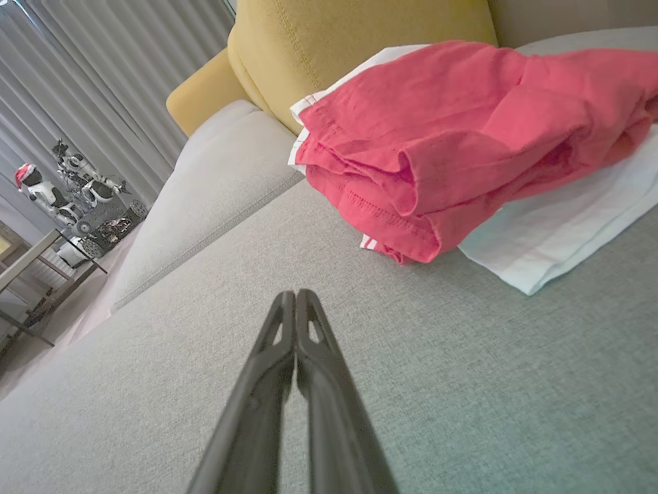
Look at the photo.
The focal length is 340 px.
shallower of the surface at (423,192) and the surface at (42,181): the surface at (423,192)
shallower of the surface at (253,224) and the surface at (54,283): the surface at (253,224)
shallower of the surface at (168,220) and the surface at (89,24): the surface at (168,220)
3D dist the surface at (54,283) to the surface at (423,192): 381.1 cm
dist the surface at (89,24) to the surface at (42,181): 151.6 cm
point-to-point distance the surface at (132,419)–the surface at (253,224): 24.7 cm
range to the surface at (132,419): 23.9 cm
